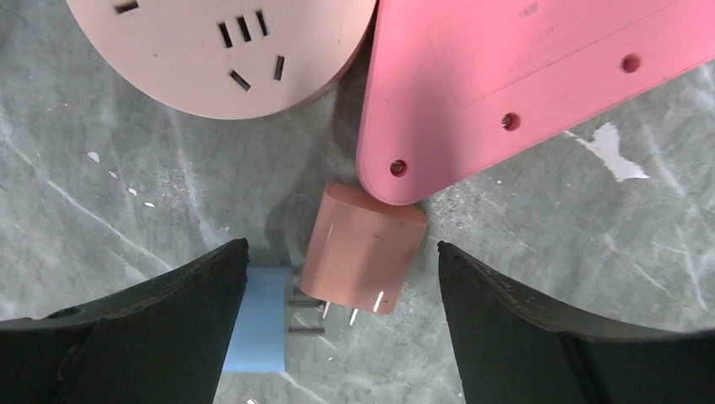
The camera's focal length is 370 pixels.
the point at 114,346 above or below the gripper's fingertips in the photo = Below
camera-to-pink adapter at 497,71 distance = 12 cm
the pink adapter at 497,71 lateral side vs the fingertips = Right
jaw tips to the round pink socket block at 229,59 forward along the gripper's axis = 3 cm
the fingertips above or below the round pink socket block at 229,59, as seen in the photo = Below
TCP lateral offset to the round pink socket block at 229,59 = Left: 4 cm
